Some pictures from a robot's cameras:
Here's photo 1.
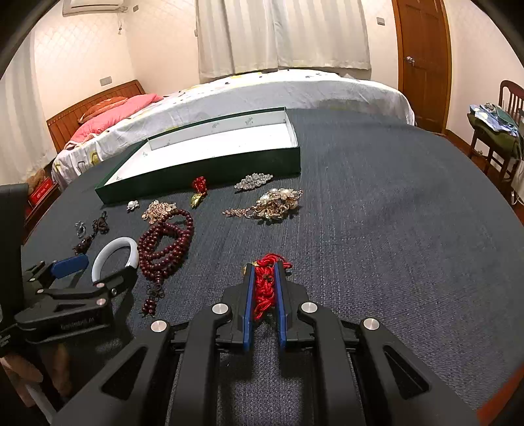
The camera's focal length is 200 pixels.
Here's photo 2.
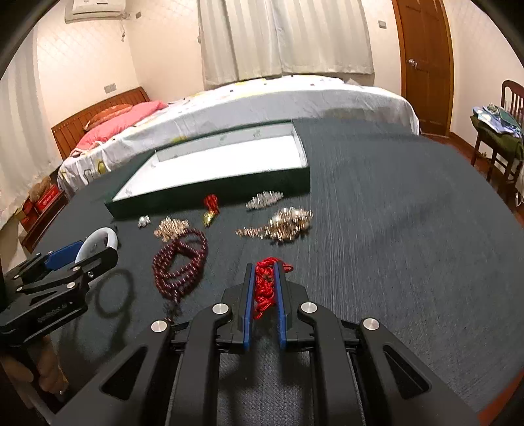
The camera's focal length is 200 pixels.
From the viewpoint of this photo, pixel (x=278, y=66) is 57.6 in away.
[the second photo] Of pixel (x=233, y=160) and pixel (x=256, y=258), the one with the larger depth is pixel (x=233, y=160).
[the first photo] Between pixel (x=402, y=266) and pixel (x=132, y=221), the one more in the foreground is pixel (x=402, y=266).
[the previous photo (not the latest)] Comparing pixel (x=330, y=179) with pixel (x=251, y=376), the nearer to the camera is pixel (x=251, y=376).
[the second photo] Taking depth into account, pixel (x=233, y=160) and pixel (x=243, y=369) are 12.4 in apart.
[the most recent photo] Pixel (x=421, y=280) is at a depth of 4.9 in.
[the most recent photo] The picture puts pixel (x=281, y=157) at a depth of 12.4 in.
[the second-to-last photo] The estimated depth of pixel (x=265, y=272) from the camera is 4.8 in.
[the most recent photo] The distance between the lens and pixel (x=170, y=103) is 70.3 in.
